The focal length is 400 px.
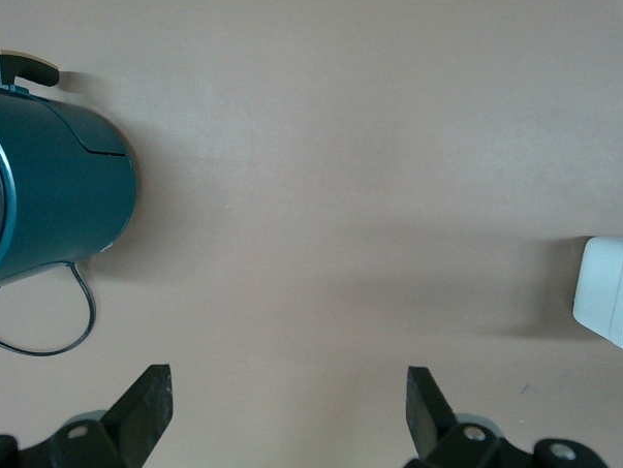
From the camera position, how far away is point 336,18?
0.58 metres

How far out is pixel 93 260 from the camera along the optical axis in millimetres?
625

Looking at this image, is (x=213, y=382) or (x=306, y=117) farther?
(x=213, y=382)

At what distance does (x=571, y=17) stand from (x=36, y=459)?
2.457 feet

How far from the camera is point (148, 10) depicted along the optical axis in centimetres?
57.4

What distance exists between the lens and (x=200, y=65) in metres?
0.58

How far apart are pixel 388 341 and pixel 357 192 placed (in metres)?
0.24

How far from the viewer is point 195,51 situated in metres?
0.58

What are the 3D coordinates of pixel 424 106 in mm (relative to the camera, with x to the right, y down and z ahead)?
(167, -188, 593)

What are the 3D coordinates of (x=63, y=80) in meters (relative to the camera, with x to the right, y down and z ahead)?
(-0.363, -0.225, 0.587)

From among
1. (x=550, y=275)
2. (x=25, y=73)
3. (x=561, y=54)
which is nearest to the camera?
(x=25, y=73)

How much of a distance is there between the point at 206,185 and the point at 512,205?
1.545 feet

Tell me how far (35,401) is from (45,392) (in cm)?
2.5

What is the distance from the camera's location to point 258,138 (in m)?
0.60

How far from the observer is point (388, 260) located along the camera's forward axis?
62.5 centimetres

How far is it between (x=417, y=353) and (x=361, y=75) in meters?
0.44

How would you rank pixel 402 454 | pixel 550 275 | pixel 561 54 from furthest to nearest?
pixel 402 454 > pixel 550 275 > pixel 561 54

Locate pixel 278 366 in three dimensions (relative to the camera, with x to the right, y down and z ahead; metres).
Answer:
(-0.054, 0.216, 0.650)

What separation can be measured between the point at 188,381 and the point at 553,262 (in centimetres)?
61.8

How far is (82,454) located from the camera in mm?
95

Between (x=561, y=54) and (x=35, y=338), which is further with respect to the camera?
(x=35, y=338)

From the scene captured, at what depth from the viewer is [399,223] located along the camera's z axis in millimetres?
617

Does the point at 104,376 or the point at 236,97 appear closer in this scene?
the point at 236,97
